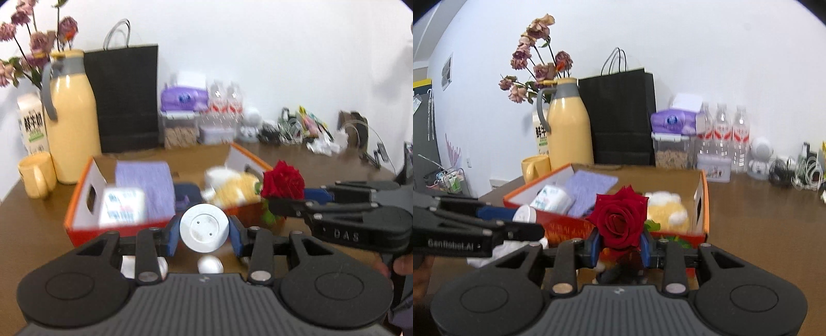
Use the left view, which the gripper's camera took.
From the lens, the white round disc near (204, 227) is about 5 in away.
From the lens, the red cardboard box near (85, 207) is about 10 in away.
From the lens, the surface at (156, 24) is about 19 in away.
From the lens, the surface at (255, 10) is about 22 in away.
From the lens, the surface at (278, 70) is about 28 in away.
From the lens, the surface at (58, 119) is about 12 in away.
